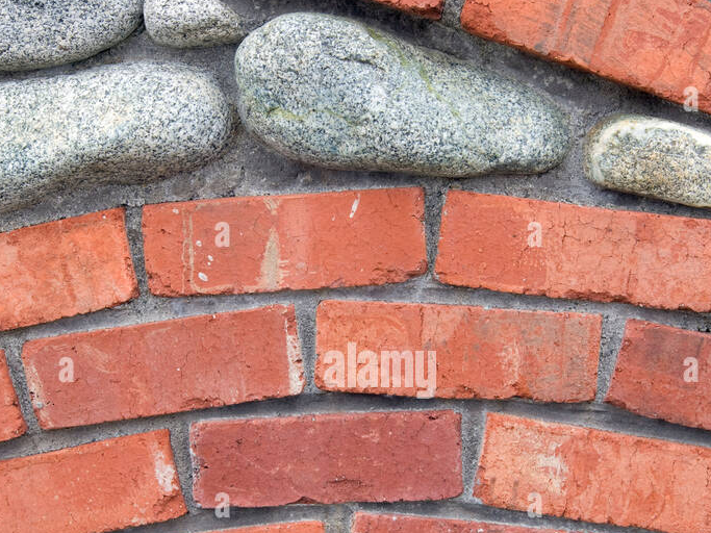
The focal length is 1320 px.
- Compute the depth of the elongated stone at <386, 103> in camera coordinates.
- around 89.3 centimetres
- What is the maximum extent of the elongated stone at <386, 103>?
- around 23.0 centimetres
